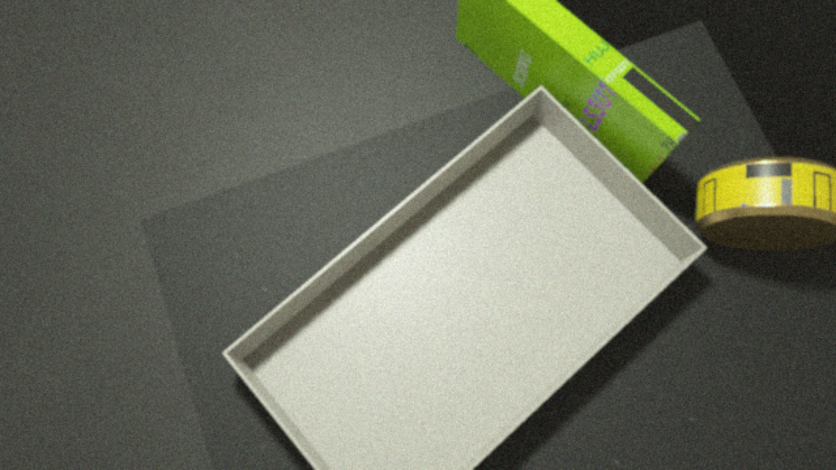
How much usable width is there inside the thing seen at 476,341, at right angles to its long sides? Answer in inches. 6 inches
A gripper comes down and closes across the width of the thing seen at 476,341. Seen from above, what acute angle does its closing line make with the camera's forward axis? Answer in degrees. 41 deg
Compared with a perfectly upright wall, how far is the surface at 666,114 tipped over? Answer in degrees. 90 deg
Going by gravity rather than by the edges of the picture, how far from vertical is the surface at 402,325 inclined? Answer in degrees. 90 deg
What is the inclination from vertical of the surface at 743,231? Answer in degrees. 0 deg
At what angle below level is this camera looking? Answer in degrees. 75 deg
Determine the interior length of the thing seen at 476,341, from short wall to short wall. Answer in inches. 10 inches
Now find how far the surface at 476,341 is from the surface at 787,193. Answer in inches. 8 inches
